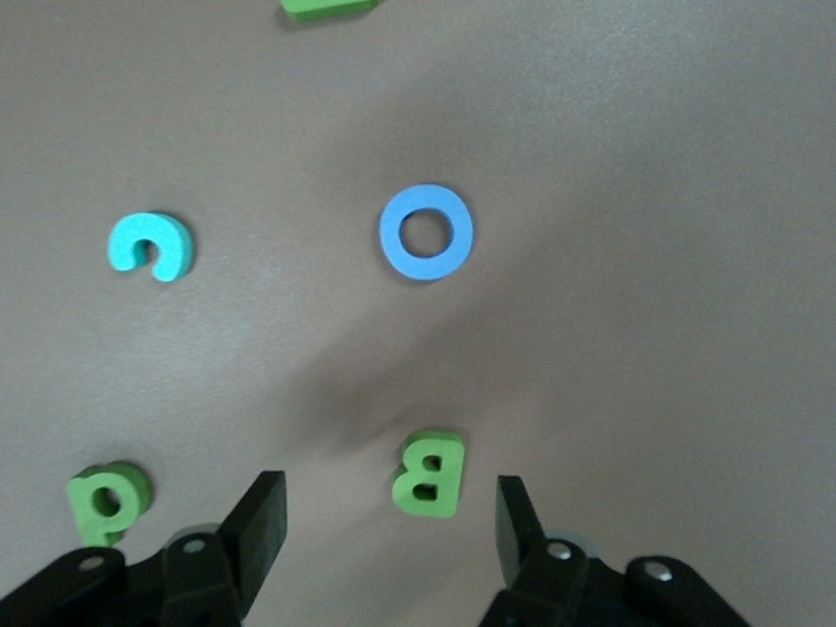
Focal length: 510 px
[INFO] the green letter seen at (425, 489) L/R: Right.
